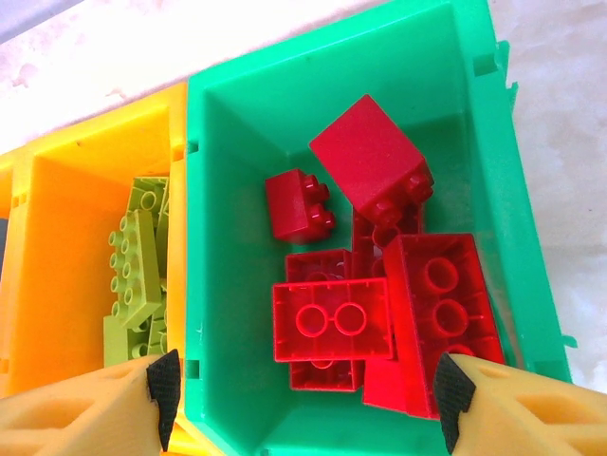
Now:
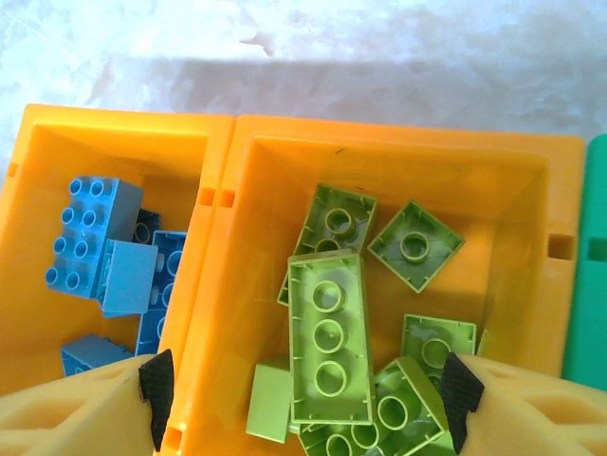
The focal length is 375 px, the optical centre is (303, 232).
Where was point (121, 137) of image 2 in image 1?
[0, 182]
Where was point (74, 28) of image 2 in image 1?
[3, 130]
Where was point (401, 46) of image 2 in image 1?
[204, 56]
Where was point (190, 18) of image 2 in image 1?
[72, 93]
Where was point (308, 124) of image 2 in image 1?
[86, 125]
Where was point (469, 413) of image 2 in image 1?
on the gripper
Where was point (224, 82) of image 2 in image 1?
hidden
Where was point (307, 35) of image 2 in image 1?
[146, 74]
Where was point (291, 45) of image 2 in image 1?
[137, 85]
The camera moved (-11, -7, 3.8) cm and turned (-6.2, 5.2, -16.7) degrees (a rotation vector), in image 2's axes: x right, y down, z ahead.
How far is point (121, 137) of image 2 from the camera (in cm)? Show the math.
In image 1: (0, 182)
Lens distortion: small
Without the rotation = (0, 182) rotated by (6.2, -5.2, 16.7) degrees = (-35, 33)
Parallax in x = -35 - 121 = -156 px
Pixels from centre = -35 - 303 = -338 px
Depth = (focal length * move right - pixels from centre * move ahead) / parallax = (375 * (-11) - (-338) * 3.8) / (-156) = (-4125 - (-1284.4)) / (-156) = -2840.6 / (-156) = 18.2 cm
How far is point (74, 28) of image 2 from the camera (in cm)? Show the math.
In image 1: (3, 130)
Lens distortion: small
Without the rotation = (3, 130) rotated by (6.2, -5.2, 16.7) degrees = (-19, -25)
Parallax in x = -19 - 74 = -93 px
Pixels from centre = -19 - 303 = -322 px
Depth = (focal length * move right - pixels from centre * move ahead) / parallax = (375 * (-11) - (-322) * 3.8) / (-93) = (-4125 - (-1223.6)) / (-93) = -2901.4 / (-93) = 31.2 cm
